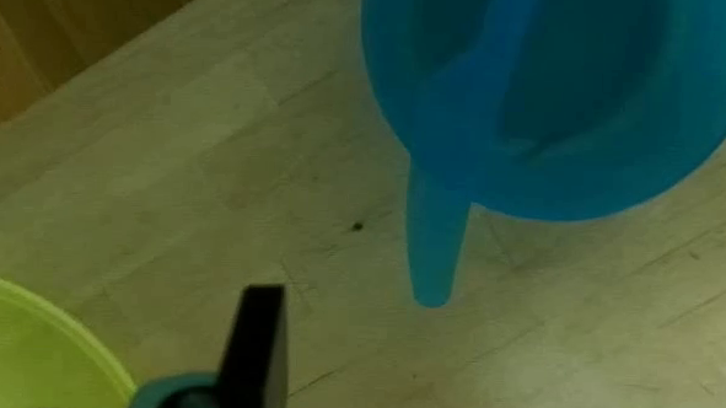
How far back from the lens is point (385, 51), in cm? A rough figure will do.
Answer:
Roughly 26 centimetres.
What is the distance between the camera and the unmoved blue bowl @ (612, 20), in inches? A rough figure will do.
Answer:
12 inches.
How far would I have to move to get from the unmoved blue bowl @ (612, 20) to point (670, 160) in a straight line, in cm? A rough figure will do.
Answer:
Somewhere around 6 centimetres.
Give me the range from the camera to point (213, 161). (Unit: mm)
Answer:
Estimated at 314 millimetres.
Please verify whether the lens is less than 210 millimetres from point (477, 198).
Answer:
nope
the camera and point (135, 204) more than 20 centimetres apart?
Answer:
yep
